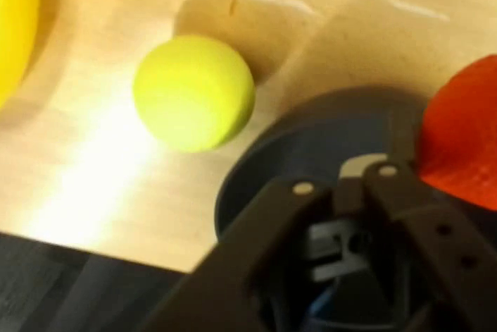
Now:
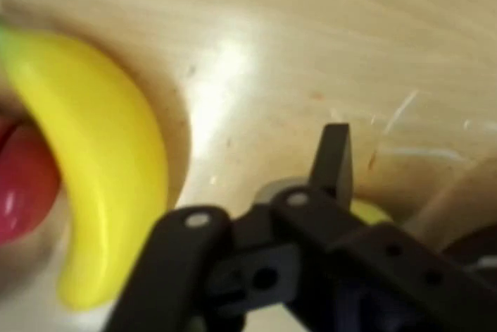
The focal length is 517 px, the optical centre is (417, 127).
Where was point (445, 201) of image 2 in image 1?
[300, 56]
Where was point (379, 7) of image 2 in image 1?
out of view
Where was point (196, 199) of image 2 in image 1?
[67, 27]
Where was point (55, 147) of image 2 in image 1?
out of view
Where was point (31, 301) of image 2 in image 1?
out of view
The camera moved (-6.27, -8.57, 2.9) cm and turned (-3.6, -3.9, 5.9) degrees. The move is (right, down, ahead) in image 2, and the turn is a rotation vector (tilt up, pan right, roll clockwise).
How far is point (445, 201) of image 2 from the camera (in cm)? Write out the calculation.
Same point in image 1: (300, 56)
Lens distortion: small
Corrected for the turn = (300, 56) rotated by (3.6, 3.9, -5.9) degrees = (327, 34)
Parallax in y = 34 − 201 = -167 px
Pixels from centre = 34 − 127 = -93 px
Depth = (focal length × move down − pixels from centre × move ahead) / parallax = (517 × (-8.57) − (-93) × 2.9) / (-167) = (-4430.69 − (-269.7)) / (-167) = -4160.99 / (-167) = 24.9 cm
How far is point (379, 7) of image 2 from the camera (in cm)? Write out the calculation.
Same point in image 1: out of view, so can't triangulate
Depth by eye ≈ 19.3 cm
